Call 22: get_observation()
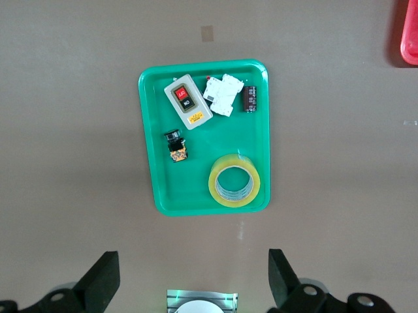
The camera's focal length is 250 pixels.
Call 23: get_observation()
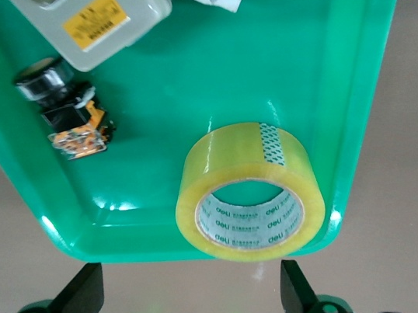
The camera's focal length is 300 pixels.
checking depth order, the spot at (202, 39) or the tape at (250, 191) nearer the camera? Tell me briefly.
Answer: Looks like the spot at (202, 39).
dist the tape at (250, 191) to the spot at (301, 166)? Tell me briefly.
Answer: It's about 77mm.
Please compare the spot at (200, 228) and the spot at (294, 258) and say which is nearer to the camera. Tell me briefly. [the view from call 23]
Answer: The spot at (200, 228), it seems.
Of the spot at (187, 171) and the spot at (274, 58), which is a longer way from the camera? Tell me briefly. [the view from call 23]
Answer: The spot at (187, 171), by depth.
